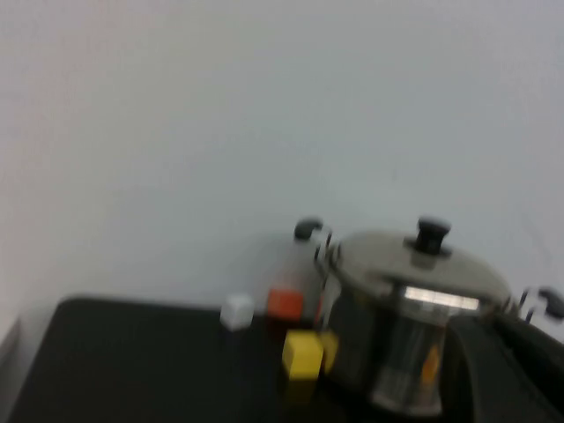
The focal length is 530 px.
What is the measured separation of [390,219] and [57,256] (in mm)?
445

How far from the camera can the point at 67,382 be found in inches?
20.82

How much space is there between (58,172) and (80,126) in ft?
0.204

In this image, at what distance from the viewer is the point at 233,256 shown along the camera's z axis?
0.724m

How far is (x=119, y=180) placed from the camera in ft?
2.138

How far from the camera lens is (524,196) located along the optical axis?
779 millimetres

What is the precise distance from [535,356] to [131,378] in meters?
0.524

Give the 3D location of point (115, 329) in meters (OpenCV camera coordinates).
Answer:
(-0.196, 0.133, 0.646)

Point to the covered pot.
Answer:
(397, 353)

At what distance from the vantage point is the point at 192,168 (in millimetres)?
665

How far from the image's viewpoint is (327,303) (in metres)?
0.633

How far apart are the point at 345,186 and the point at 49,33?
0.395 m

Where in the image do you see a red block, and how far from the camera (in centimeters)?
(284, 304), 76.0 centimeters

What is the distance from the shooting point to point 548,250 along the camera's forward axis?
32.57 inches

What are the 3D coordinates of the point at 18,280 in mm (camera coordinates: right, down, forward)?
(-327, 78, 674)

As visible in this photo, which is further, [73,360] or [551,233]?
[551,233]

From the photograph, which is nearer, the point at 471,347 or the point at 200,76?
the point at 471,347

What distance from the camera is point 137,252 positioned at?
0.693 metres
